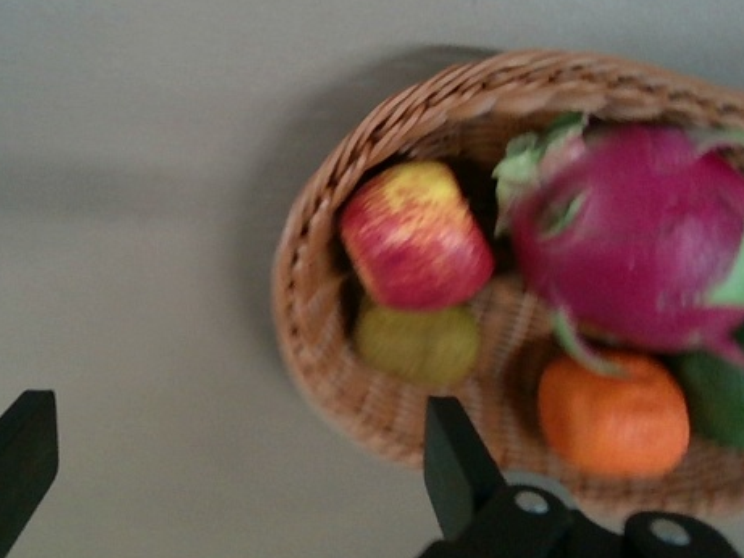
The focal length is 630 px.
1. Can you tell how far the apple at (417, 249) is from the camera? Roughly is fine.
About 28 cm.
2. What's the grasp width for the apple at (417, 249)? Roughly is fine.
About 6 cm.
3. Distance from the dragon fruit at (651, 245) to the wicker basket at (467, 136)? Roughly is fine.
11 cm
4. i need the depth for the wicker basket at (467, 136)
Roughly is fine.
Looks like 33 cm.
